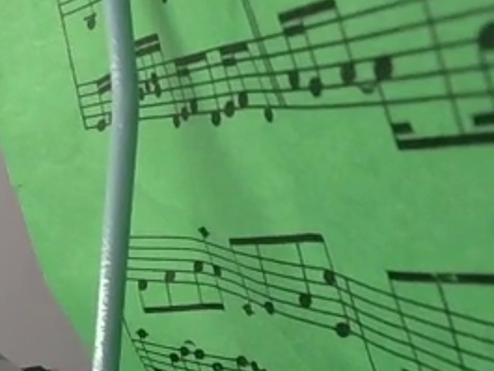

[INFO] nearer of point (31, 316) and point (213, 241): Point (213, 241).
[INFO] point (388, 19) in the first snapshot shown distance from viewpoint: 2.2 inches.
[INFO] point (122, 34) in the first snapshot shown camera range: 3.4 inches.
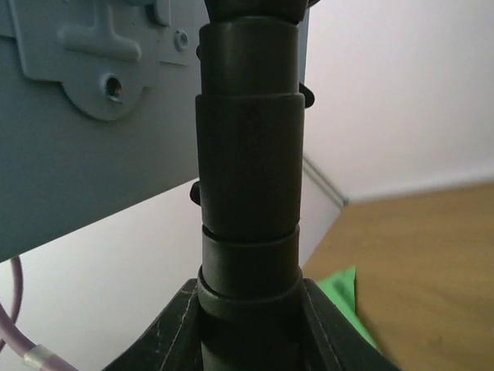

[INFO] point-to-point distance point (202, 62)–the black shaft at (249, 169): 1.0 inches.
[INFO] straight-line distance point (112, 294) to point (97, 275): 2.0 inches.
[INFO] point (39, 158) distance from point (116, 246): 26.2 inches.
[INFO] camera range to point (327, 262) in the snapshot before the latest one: 2.8 inches.
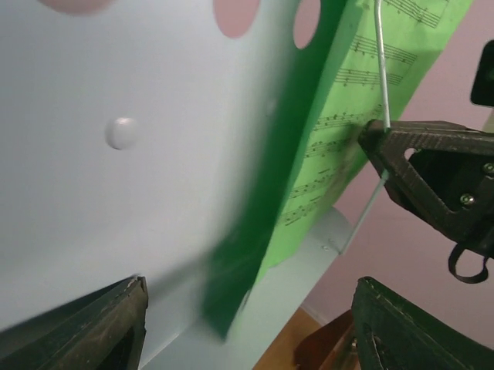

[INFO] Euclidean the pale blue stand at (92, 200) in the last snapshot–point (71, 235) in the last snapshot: 0.4 inches.
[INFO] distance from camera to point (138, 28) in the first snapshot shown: 3.4 inches.
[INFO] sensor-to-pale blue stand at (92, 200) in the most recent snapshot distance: 2.8 inches.
